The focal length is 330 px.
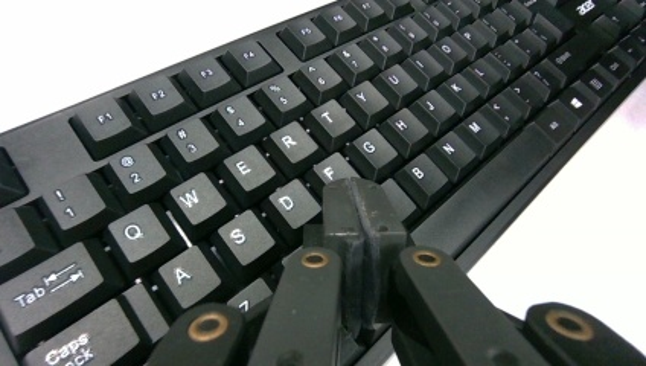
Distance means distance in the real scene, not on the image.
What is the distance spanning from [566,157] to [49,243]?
0.197m

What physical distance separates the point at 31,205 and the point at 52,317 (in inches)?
1.39

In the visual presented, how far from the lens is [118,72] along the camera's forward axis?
5.66 inches

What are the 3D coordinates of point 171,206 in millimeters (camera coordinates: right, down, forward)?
(-47, 7, 102)

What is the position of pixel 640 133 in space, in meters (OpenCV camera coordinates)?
(0.183, -0.029, 0.190)

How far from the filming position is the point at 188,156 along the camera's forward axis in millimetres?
107

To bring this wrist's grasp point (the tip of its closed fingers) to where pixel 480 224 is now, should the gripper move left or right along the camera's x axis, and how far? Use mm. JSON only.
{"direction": "right", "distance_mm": 49}

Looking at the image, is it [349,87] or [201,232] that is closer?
[201,232]

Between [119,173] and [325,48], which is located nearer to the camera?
[119,173]

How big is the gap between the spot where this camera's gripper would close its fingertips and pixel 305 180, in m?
0.018

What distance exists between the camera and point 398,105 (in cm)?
13.9

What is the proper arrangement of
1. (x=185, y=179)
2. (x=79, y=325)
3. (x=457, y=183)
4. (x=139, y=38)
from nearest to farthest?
(x=79, y=325) → (x=185, y=179) → (x=457, y=183) → (x=139, y=38)

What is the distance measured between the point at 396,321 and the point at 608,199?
154 millimetres

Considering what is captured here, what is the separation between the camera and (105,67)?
14.4 centimetres

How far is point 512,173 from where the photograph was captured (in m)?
0.134

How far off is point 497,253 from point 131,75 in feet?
0.574

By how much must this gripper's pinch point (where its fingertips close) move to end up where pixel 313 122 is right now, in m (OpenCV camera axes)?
(-0.013, -0.030, 0.011)

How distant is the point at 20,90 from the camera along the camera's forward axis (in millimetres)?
131

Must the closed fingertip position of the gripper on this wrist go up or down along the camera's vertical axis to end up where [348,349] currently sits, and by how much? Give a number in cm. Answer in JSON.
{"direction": "down", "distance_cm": 3.3}

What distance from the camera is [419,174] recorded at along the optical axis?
12.3 centimetres

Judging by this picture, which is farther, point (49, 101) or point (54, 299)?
point (49, 101)

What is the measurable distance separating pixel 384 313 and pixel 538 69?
15.5 cm

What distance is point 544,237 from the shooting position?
14.5cm

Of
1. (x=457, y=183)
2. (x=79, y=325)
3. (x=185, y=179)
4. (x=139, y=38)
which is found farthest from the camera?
(x=139, y=38)

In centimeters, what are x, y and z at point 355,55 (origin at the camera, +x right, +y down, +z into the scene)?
(1.4, -5.5, 14.2)

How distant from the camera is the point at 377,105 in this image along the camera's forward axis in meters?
0.132

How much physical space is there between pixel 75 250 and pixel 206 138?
0.049m
